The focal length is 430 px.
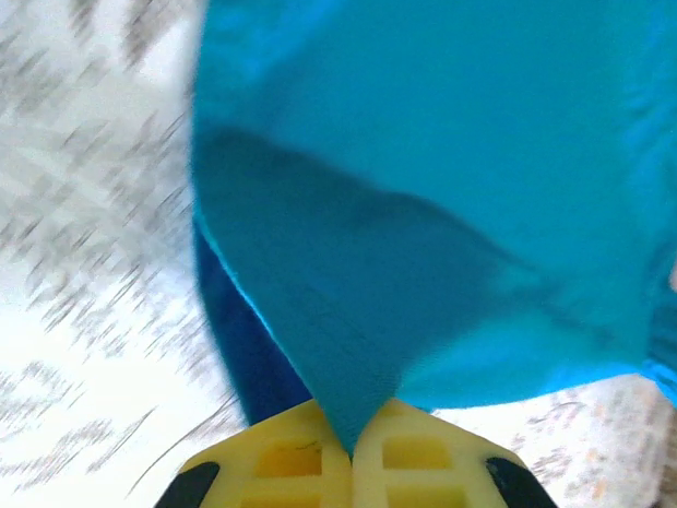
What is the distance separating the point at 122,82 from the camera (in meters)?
0.12

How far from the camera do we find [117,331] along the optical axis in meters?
0.12

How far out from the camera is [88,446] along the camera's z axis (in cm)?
12.1

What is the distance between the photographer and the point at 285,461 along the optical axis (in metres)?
0.07

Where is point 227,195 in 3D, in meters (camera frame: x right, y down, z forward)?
(-0.036, -0.019, 0.140)

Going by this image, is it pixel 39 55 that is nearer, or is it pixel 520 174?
pixel 39 55

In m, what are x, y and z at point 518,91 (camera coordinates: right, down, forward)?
(0.094, -0.085, 0.221)

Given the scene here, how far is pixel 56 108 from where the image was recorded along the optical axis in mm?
108

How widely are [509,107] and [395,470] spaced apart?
0.21 metres

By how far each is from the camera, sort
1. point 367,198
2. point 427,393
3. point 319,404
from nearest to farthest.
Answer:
point 319,404, point 367,198, point 427,393

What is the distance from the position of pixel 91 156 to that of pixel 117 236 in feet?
0.07

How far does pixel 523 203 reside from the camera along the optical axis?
24.2 cm

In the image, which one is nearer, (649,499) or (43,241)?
(43,241)

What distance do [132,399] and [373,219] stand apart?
11.0 centimetres

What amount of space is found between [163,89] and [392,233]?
105 mm

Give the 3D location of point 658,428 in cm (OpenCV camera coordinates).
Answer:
(46.9, 25.6, 60.7)

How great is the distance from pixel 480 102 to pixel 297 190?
111mm

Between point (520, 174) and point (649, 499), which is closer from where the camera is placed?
point (520, 174)

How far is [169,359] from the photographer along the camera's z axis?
0.438ft

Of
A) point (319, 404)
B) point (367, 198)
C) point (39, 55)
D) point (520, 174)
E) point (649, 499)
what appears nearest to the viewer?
point (319, 404)

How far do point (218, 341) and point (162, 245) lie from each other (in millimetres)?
37

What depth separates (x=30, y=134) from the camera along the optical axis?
105mm

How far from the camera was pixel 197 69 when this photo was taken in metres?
0.13
